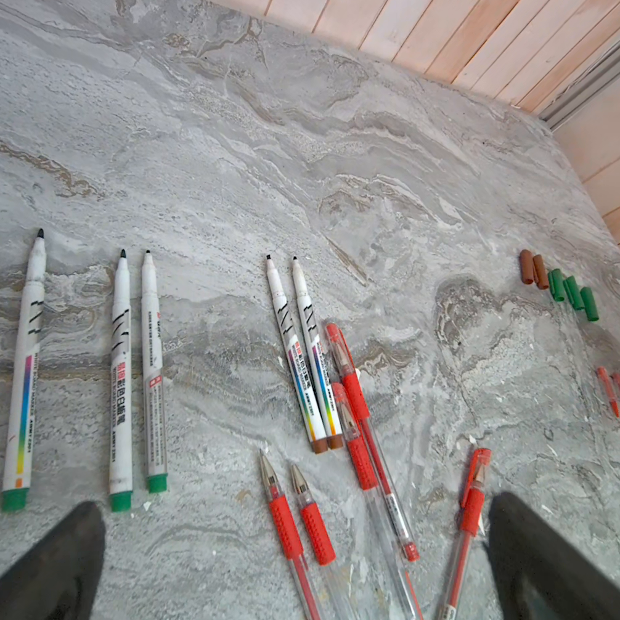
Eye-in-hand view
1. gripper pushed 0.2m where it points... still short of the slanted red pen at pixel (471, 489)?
Nope
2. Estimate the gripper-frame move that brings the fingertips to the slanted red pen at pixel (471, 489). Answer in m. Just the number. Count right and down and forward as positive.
+0.126, +0.174, +0.140
